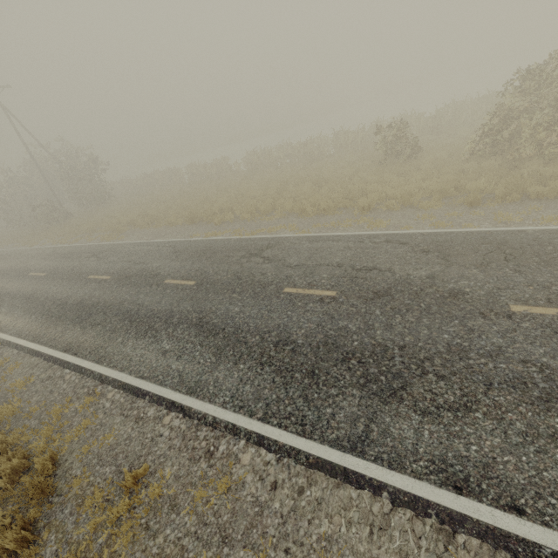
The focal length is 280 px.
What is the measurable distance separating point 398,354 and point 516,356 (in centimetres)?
178

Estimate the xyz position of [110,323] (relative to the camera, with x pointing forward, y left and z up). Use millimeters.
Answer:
(8883, 5371, -1402)

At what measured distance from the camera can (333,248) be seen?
30.2 ft

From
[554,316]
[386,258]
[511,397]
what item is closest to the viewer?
[511,397]

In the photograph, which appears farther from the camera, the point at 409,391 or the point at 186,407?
the point at 186,407

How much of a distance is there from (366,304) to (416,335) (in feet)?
4.36

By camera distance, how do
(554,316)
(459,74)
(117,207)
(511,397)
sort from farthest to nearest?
(459,74)
(117,207)
(554,316)
(511,397)

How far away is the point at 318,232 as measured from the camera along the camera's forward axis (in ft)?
36.1

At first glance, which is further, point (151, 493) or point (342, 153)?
point (342, 153)

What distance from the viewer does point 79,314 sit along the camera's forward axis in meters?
9.93

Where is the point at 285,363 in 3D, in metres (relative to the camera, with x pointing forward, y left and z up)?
(5.74, -0.13, -1.73)

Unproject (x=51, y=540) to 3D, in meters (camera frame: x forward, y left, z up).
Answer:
(4.32, 3.53, -4.05)

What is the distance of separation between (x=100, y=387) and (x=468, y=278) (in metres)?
9.10

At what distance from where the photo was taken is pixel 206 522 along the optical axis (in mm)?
3998

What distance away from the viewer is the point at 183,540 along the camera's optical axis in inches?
153

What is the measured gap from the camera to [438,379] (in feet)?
15.1

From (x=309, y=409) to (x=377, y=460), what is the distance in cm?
128

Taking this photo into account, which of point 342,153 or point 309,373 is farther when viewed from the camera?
point 342,153

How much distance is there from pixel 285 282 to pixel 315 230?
12.8 feet

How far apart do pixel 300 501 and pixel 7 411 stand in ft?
24.8
